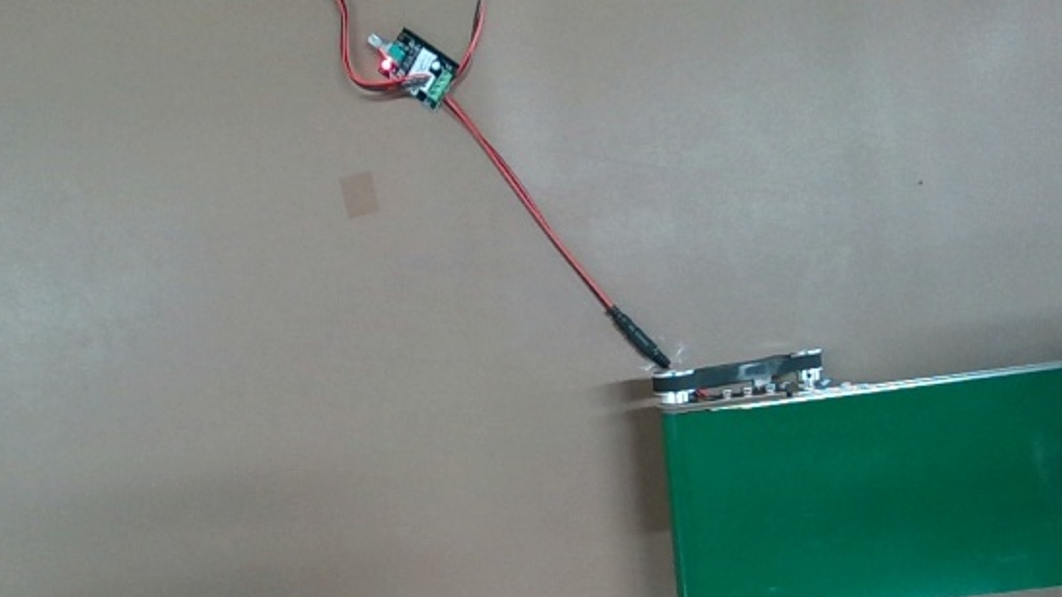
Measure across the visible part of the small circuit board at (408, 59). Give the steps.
True size ≈ 6.5 cm
Edges: (375, 35), (448, 90)
Size in the image = √((448 − 375)² + (90 − 35)²) = 91 px
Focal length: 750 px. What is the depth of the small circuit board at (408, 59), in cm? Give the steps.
Depth = focal length × true size ÷ size in the image = 750 × 6.5 ÷ 91 = 53.6 cm
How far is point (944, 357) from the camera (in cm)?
54.8
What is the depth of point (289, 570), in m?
0.580
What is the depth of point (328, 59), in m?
0.533
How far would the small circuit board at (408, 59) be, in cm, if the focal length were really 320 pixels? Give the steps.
Depth = focal length × true size ÷ size in the image = 320 × 6.5 ÷ 91 = 22.9 cm
